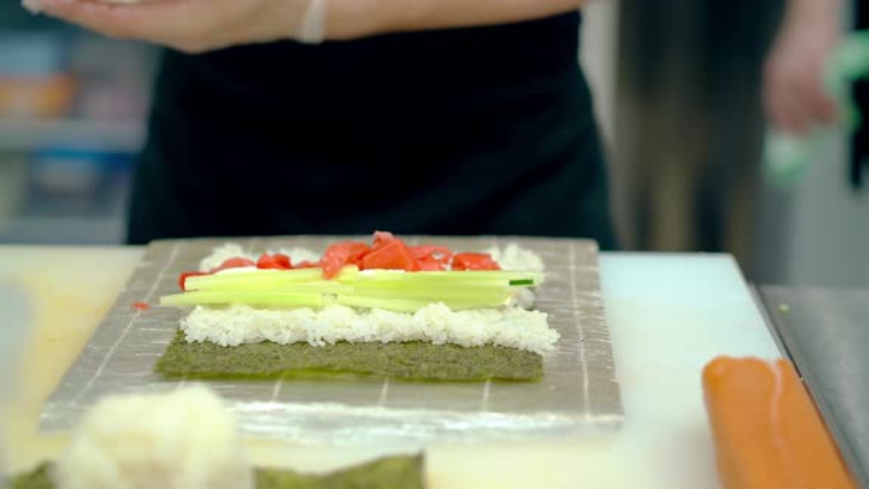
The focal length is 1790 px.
Q: depth of the black apron
Report lengths in m. Tell me briefly.
A: Its depth is about 1.34 m.
